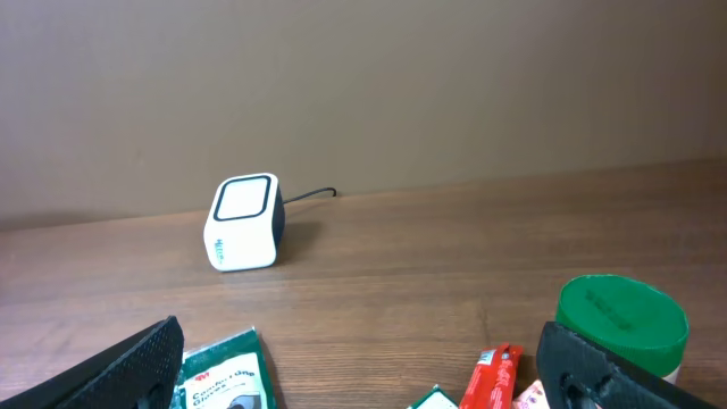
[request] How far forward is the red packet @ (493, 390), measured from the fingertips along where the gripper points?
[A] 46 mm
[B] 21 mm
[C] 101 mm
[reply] C
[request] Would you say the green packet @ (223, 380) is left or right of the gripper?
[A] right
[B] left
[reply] B
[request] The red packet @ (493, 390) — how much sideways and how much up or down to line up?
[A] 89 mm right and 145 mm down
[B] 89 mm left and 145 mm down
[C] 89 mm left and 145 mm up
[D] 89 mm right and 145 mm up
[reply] A
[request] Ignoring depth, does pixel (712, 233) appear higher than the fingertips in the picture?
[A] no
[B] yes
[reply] B
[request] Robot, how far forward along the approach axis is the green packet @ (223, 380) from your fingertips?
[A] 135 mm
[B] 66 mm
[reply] A
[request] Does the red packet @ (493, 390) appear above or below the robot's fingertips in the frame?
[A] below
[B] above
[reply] A
